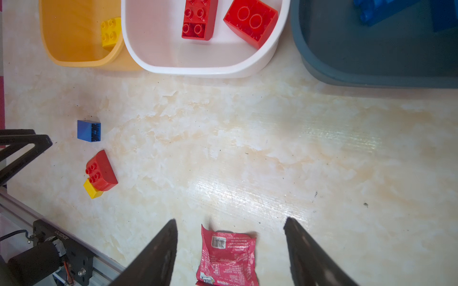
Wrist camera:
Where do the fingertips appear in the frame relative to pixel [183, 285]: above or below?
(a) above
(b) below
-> (a)
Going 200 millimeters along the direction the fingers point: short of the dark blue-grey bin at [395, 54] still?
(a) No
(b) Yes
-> (a)
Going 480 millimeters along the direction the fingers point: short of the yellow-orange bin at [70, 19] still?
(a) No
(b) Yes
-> (a)
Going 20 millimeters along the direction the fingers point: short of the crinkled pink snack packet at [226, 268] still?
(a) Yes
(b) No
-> (a)
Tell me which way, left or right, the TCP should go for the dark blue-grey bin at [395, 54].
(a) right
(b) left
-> (a)
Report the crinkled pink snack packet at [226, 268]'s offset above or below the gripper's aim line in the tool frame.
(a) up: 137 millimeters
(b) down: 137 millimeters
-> (b)
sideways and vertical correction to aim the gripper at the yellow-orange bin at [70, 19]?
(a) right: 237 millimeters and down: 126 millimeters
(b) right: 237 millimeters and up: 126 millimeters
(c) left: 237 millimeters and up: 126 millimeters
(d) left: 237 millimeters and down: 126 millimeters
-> (c)
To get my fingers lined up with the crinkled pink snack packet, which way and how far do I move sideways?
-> Left: 4 millimeters.
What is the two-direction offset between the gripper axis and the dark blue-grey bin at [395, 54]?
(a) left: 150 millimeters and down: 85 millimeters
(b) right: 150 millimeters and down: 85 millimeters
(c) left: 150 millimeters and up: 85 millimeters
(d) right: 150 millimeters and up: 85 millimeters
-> (d)
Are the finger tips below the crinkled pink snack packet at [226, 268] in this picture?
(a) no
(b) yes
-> (a)
